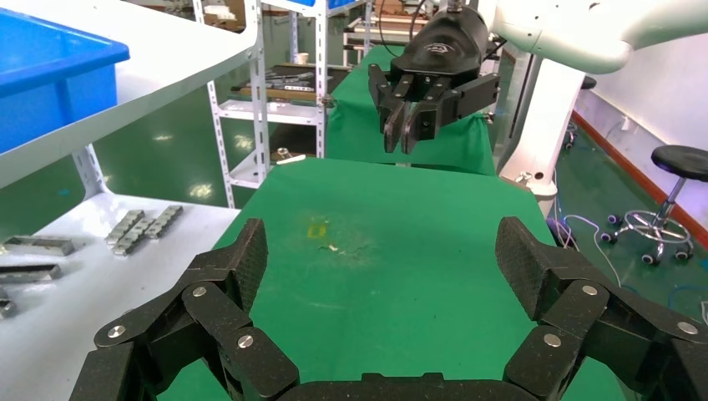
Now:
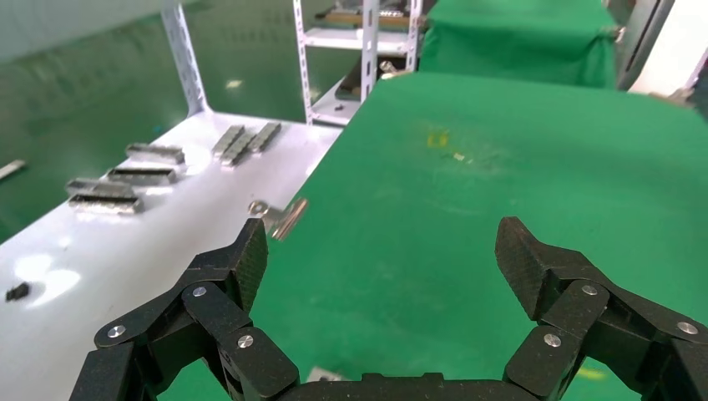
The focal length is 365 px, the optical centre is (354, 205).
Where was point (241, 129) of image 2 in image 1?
[140, 214]
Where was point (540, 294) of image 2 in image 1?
on the gripper
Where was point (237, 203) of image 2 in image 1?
[125, 298]
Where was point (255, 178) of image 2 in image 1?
[149, 268]
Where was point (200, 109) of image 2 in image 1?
[99, 191]
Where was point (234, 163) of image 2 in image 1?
[128, 252]
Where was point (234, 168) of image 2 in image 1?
[127, 257]
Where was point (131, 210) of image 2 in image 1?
[1, 314]
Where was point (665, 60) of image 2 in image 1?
[535, 131]
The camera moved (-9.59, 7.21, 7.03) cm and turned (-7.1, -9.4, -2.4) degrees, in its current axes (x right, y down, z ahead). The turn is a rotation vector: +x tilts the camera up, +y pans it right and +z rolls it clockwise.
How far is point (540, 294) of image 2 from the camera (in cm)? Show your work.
In image 1: it moves with the camera, so can't triangulate
Depth by eye ≈ 12.3 cm
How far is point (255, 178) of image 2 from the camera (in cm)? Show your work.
In image 1: (149, 268)
Lens distortion: small
With the camera's turn undone = (149, 268) rotated by (7.1, 9.4, 2.4) degrees = (222, 213)
Parallax in y = 213 − 178 = 35 px
Pixels from centre = 213 − 205 = 8 px
Depth = (focal length × move down − pixels from centre × move ahead) ÷ parallax = (365 × 7.21 − 8 × 7.03) ÷ 35 = (2631.65 − 56.24) ÷ 35 = 2575.41 ÷ 35 = 73.6 cm
